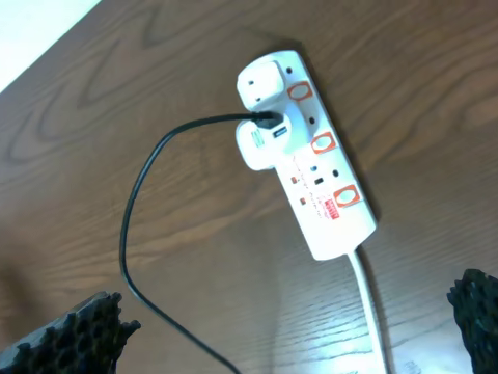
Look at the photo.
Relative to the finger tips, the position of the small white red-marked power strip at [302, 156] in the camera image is higher.
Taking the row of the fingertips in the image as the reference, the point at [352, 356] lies below it.
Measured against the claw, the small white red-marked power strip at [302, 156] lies right.
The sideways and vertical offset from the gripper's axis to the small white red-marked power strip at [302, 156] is 3cm right and 4cm down.
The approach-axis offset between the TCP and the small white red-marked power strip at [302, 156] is 24cm.
